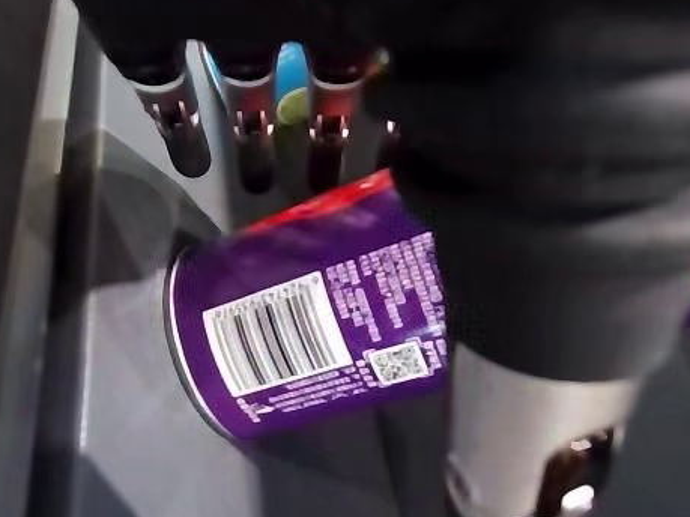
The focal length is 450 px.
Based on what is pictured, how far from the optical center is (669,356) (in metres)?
0.264

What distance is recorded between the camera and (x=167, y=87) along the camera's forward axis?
0.413 ft

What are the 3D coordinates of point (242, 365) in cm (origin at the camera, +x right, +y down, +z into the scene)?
(-2.9, 3.0, 12.3)

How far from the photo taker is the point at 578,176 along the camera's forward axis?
0.167 feet

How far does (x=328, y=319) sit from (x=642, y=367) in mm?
69

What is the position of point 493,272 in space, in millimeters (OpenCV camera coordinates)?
(19, 2, 59)

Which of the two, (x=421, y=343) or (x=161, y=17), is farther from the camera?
(x=421, y=343)

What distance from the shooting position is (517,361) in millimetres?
63

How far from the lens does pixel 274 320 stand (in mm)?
121

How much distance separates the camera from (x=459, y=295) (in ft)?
0.214

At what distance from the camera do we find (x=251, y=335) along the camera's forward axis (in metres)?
0.122

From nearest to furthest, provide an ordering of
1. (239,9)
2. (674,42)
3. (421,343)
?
(674,42), (239,9), (421,343)

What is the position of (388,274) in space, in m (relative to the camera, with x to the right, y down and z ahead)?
(0.011, 0.004, 0.115)

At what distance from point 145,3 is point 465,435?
9.2 centimetres

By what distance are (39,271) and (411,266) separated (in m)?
0.088

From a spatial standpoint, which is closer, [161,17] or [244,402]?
[161,17]

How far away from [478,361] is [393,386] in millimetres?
58

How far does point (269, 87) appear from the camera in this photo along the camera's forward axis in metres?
0.146

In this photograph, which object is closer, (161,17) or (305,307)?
(161,17)

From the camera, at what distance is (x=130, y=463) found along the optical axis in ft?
0.310

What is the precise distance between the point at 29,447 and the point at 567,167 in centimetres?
10.2

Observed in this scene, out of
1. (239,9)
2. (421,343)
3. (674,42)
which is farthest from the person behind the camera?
(421,343)
